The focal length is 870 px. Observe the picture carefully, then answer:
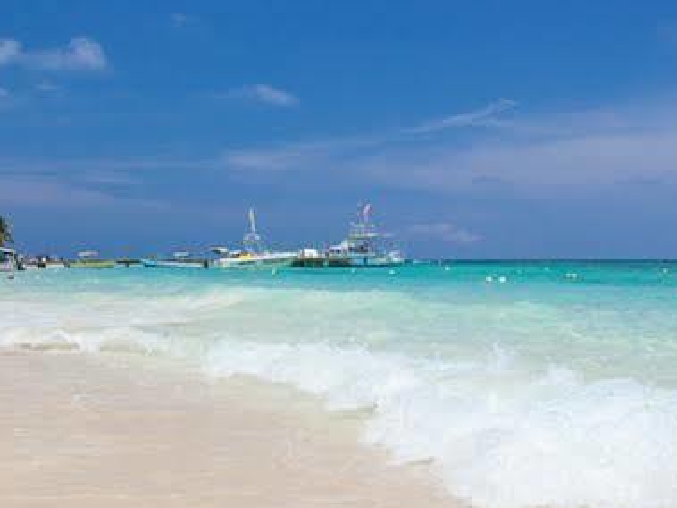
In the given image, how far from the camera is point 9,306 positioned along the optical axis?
80.2ft

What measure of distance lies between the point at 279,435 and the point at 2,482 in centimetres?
224

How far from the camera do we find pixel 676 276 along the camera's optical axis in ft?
200

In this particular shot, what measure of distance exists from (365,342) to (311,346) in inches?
46.1

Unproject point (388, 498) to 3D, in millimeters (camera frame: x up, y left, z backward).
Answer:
(-1405, -293, -4870)

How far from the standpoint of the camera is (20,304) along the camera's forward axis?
25425 millimetres

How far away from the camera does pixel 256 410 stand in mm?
7882

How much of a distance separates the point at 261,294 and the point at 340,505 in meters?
25.6

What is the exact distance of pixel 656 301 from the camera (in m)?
24.4

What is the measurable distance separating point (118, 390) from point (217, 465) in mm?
3647

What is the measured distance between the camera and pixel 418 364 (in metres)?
9.93

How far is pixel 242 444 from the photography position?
6.31 metres

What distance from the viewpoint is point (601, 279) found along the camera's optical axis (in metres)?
51.4

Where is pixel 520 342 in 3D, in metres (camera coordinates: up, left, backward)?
(-1.35, -2.73, -12.75)

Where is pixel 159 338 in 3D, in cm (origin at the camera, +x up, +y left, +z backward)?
(-143, 289, -1435)

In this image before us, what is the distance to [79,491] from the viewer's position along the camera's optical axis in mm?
4876
